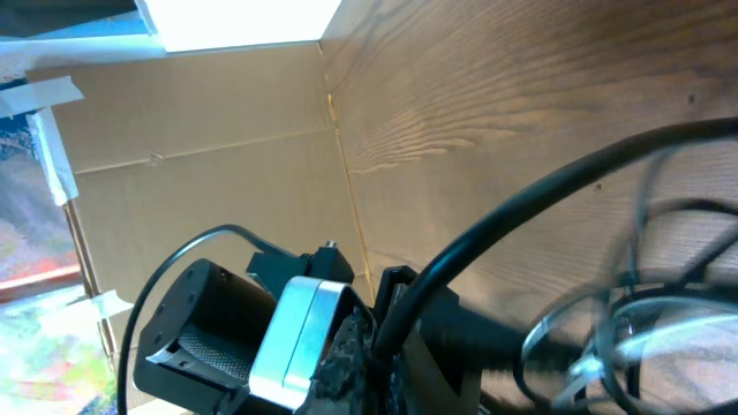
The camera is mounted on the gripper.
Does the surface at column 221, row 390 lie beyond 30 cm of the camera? no
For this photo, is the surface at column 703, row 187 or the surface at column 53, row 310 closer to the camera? the surface at column 703, row 187
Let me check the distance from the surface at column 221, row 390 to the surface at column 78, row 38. 83.1 cm
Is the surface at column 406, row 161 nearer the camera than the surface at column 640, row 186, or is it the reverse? the surface at column 640, row 186
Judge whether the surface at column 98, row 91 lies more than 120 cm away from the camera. no
